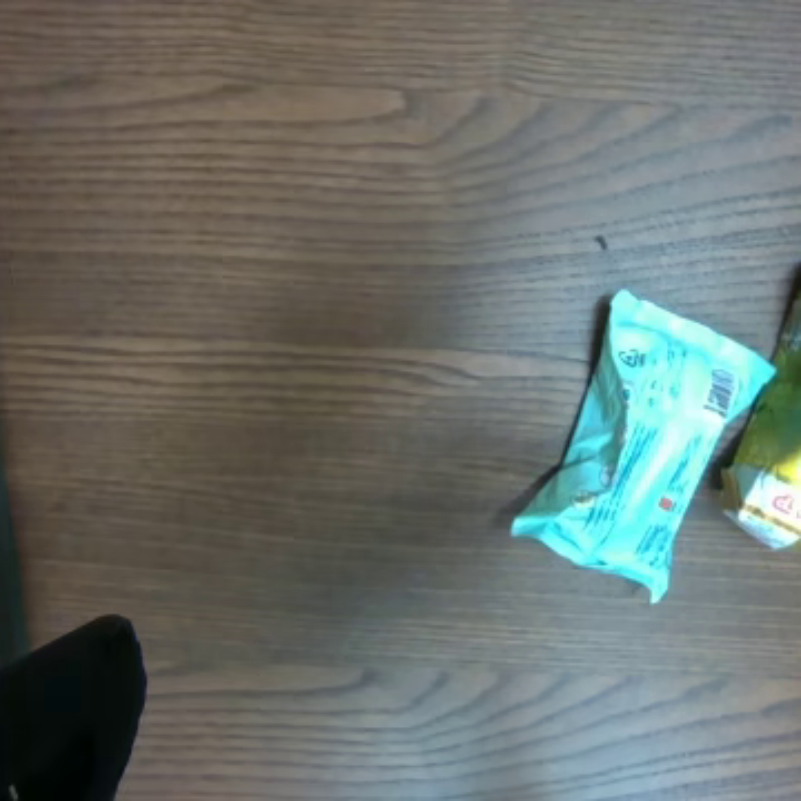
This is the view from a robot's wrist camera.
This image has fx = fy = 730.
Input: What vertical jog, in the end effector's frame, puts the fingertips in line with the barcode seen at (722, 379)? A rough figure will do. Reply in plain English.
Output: Go 63 mm down.
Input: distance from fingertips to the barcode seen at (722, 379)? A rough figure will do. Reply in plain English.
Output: Something like 258 mm.
